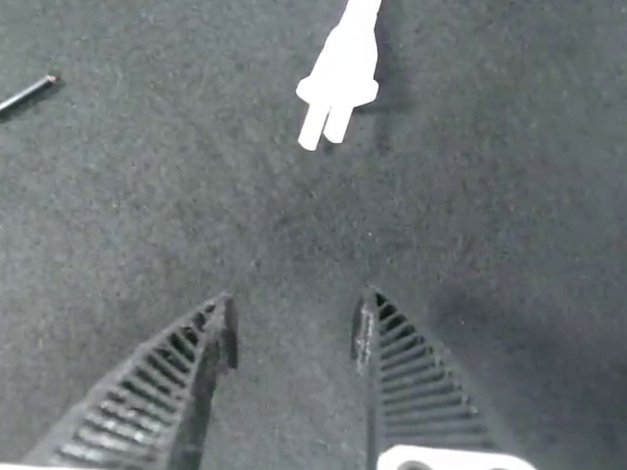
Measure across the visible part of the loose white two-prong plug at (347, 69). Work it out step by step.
Real size ≈ 4.2 cm
Endpoints: (305, 148), (376, 18)
Size in pixels = √((376 - 305)² + (148 - 18)²) = 148 px
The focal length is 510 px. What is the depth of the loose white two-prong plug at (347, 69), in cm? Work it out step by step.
Distance = focal length × real size / size in pixels = 510 × 4.2 / 148 = 14.5 cm
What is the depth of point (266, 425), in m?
0.15
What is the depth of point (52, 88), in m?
0.17
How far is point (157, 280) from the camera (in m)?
0.16
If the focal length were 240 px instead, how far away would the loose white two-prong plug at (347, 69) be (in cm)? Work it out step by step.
Distance = focal length × real size / size in pixels = 240 × 4.2 / 148 = 6.8 cm
